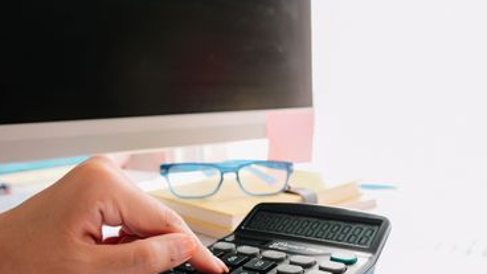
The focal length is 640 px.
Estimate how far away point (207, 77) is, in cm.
64.0
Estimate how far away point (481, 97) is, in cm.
92.9
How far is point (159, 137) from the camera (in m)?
0.60
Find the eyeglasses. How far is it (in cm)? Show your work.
Location: (216, 175)
Opposite edges: (164, 178), (291, 172)
Span in the image = √((291 − 164)² + (178 − 172)²) = 127 px
Physical span ≈ 13.9 cm
Depth = focal length × physical span ÷ span in the image = 640 × 13.9 ÷ 127 = 70.0 cm
